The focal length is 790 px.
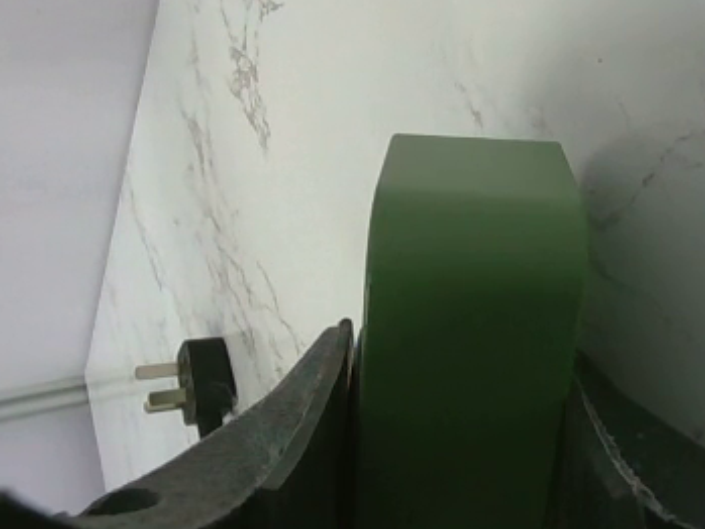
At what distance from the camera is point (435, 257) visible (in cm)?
9.9

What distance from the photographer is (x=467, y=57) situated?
16.5 cm

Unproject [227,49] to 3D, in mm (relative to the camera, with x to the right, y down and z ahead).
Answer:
(-48, -84, 313)

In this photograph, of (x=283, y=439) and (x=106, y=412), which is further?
(x=106, y=412)

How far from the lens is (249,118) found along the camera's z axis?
0.301 metres

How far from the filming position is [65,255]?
66.2cm

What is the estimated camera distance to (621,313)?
13.2 centimetres

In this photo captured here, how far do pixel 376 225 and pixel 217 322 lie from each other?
292 mm

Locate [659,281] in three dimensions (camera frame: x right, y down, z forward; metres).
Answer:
(0.050, 0.003, 0.123)

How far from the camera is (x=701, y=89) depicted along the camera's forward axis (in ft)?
0.361

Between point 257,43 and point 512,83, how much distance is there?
15.0 cm

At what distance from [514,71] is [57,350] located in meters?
0.801

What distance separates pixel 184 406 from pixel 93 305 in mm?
428

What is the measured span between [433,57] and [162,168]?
0.969ft

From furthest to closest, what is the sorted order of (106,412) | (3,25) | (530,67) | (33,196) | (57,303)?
(106,412), (57,303), (33,196), (3,25), (530,67)

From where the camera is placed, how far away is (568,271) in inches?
3.85

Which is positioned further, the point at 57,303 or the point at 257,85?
the point at 57,303

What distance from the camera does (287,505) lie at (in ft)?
0.268

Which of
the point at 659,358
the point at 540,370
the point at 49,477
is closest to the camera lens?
the point at 540,370

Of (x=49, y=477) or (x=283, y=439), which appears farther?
(x=49, y=477)

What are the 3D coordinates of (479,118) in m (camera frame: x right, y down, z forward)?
(0.027, -0.031, 0.164)

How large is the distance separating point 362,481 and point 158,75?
35.4 centimetres

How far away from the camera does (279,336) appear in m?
0.302
